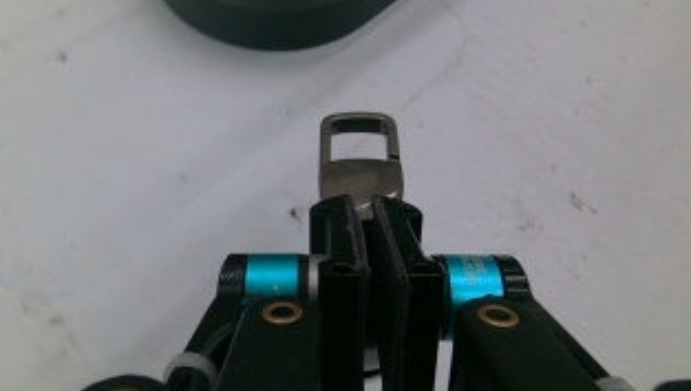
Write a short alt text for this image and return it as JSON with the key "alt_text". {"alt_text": "Black gripper with bright blue parts in front of a small metal piece on a pale, marked surface"}
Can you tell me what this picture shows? A black gripper with blue cylindrical parts points toward a small metal object on a scuffed whitish surface, with part of a dark rounded object at the top.
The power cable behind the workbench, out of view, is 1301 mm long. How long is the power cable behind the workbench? 1301 mm
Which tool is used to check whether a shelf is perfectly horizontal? A spirit level
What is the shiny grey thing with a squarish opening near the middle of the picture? It looks like a metal clip or the end of a key ring.
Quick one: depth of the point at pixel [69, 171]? Roughly 228 millimeters.
